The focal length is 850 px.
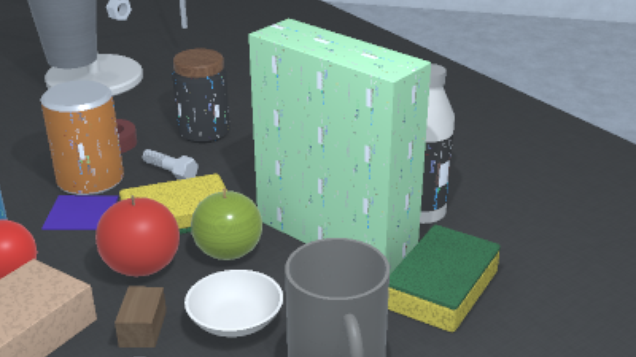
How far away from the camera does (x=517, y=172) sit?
1003 millimetres

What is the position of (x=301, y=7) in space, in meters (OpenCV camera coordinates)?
(-0.028, -0.300, 1.501)

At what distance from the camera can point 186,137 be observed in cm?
106.1

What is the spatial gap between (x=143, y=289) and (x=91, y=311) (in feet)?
0.164

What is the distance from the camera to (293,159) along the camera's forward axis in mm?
837

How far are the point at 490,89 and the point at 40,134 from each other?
60.9cm

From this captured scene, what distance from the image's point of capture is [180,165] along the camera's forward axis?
3.195 feet

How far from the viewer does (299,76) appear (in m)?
0.785

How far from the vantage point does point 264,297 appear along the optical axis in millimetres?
785

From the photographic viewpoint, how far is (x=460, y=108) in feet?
3.777

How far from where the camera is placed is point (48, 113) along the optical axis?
0.914m

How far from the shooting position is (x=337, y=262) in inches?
28.37

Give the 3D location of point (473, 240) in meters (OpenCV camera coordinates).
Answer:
(0.152, 0.061, 0.823)

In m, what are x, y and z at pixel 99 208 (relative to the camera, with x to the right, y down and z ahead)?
(-0.236, 0.033, 0.932)
